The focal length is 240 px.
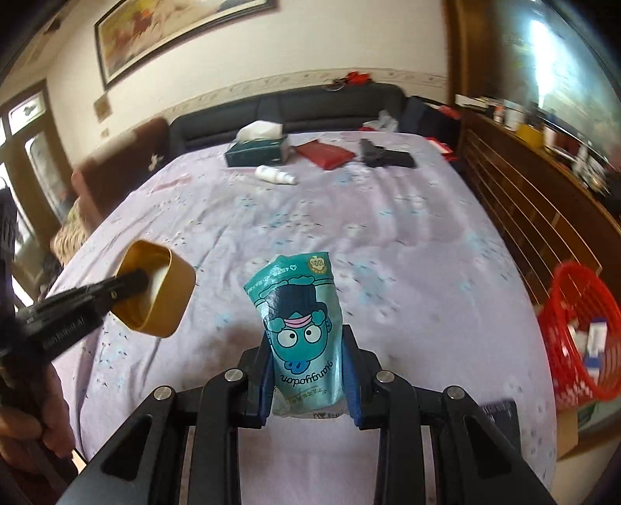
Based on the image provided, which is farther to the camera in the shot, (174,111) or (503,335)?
(174,111)

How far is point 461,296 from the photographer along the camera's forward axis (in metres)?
0.22

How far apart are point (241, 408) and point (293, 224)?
11.49 inches

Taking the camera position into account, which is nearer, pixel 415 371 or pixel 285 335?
pixel 285 335

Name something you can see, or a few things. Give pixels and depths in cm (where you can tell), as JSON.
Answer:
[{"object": "teal cartoon-print pouch", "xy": [300, 334], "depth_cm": 9.6}, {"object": "red basket", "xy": [575, 334]}]

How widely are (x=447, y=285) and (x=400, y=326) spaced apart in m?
0.08

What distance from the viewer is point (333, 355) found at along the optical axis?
0.317 feet

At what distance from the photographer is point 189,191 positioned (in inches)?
19.09

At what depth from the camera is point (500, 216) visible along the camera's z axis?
0.65 meters

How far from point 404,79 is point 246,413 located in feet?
6.18

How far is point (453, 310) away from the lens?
0.684ft

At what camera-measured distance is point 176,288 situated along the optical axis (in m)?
0.14

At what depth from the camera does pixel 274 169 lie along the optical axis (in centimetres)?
42.8

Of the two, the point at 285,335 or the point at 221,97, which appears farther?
the point at 221,97

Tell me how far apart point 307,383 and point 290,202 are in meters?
0.33

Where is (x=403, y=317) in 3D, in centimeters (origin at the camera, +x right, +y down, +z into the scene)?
(9.4, 4.8, 21.4)

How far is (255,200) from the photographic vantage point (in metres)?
0.40

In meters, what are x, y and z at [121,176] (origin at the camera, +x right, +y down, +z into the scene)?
(-1.346, -0.668, 1.245)
